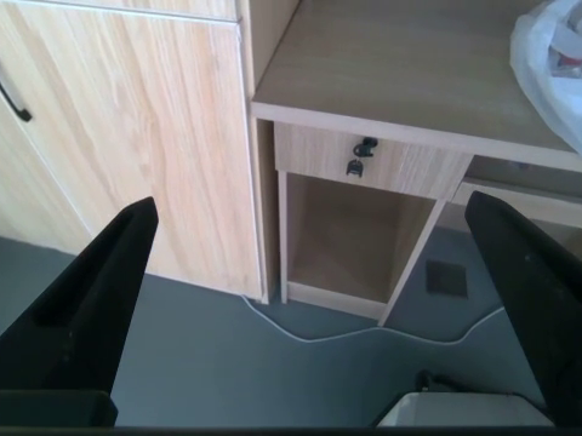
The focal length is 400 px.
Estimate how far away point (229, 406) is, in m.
0.991
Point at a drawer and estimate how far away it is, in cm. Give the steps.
Position in the image: (409, 168)
Edges: (275, 145), (460, 178)
Apparent size = √((460 - 275)² + (178 - 145)²) = 188 px
Physical size ≈ 29.2 cm
Depth = focal length × physical size / apparent size = 400 × 29.2 / 188 = 62.1 cm
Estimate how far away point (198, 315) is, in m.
1.139
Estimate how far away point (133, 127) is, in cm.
66.8
